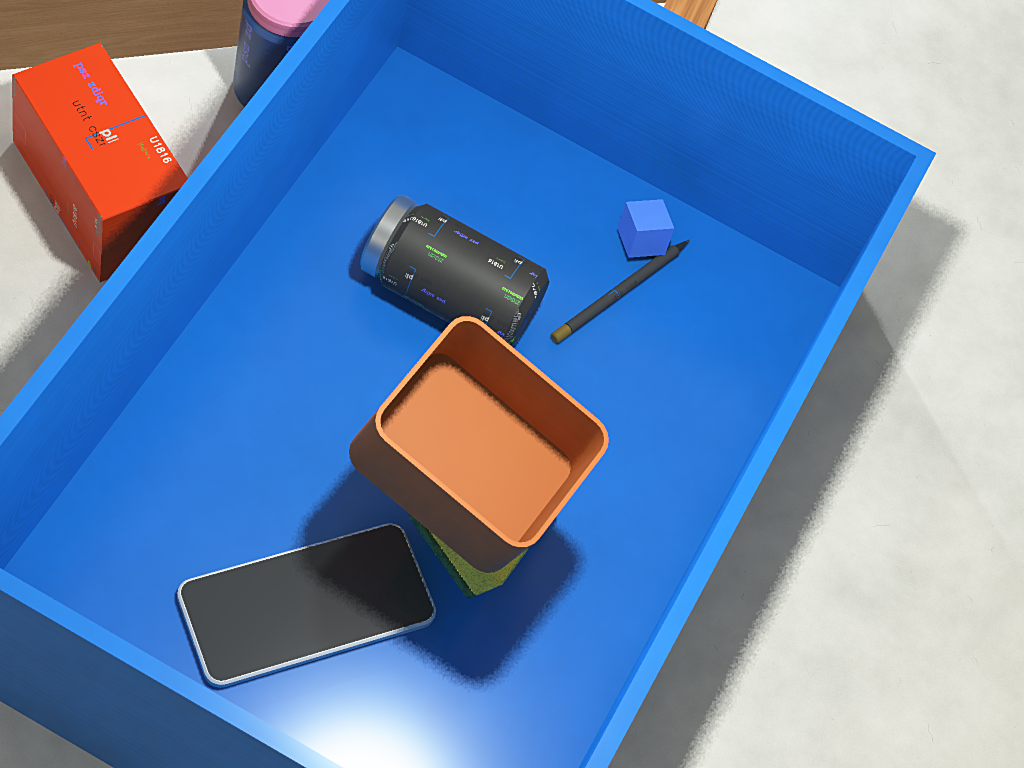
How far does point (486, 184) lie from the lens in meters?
1.616

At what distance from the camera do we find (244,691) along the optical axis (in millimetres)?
1387

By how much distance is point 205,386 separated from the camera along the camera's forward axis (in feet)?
4.887

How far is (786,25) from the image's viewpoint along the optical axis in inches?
68.93

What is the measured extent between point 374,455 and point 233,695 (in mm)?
186

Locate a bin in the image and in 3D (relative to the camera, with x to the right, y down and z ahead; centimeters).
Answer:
(479, 445), at (-2.1, 3.9, 139.0)

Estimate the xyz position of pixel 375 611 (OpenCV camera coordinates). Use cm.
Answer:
(-8.8, 14.7, 142.2)

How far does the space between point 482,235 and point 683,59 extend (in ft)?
0.607

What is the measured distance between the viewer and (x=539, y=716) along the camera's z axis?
4.644 ft

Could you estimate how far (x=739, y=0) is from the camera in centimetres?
175.5

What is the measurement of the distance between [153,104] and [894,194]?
0.535 metres

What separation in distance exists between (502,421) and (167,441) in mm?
232

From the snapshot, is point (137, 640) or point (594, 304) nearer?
point (137, 640)

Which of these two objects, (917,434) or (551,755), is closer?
(551,755)

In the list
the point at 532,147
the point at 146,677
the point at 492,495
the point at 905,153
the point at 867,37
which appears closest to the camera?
the point at 146,677

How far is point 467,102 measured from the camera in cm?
165.0

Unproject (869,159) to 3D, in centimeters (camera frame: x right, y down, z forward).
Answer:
(24.5, -15.4, 151.1)

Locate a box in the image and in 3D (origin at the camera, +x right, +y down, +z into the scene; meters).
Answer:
[93, 153], at (-0.280, -0.154, 1.475)

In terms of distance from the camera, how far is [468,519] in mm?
1317
